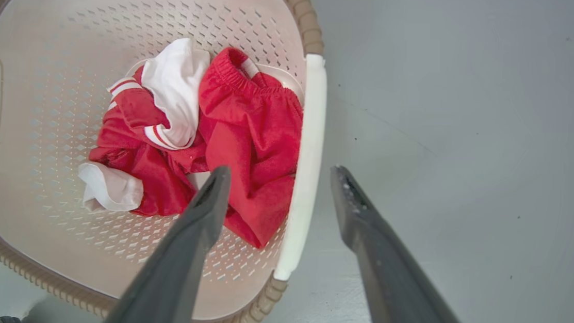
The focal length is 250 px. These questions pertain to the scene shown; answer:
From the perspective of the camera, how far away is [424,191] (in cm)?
27.7

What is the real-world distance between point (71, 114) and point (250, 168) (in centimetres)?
22.8

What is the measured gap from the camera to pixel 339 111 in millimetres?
290

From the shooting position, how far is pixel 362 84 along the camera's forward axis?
0.284 m

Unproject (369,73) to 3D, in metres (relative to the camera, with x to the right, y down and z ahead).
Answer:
(0.091, -0.099, 0.282)

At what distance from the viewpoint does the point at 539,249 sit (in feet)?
0.845

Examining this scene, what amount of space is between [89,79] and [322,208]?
0.313 meters

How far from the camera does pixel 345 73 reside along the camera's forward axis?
0.287 meters

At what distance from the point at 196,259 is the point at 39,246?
0.234m

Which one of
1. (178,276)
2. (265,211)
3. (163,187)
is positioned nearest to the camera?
(178,276)

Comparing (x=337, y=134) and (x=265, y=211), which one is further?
(x=337, y=134)

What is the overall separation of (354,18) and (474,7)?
12.3 cm

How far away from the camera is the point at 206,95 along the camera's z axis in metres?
0.253

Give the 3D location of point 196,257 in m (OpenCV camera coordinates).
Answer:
(-0.027, 0.029, 0.075)

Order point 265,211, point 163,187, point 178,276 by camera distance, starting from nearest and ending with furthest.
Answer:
1. point 178,276
2. point 265,211
3. point 163,187

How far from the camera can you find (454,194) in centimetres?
27.2

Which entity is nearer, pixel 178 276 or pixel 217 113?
pixel 178 276

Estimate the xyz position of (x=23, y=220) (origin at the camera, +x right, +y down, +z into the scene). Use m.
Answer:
(-0.249, 0.056, 0.218)

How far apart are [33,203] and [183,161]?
15.2cm

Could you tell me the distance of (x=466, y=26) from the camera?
0.263 metres

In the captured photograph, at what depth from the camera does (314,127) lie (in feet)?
0.428

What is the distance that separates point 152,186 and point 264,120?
0.158m
